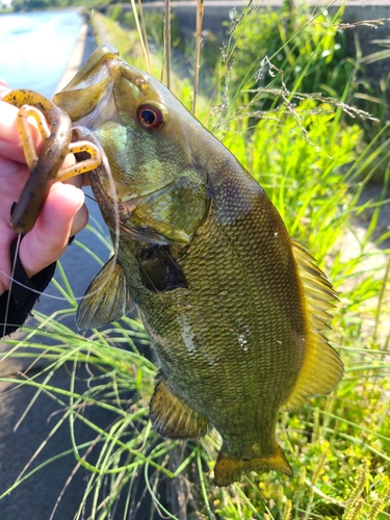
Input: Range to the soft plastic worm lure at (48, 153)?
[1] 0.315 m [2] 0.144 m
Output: 1
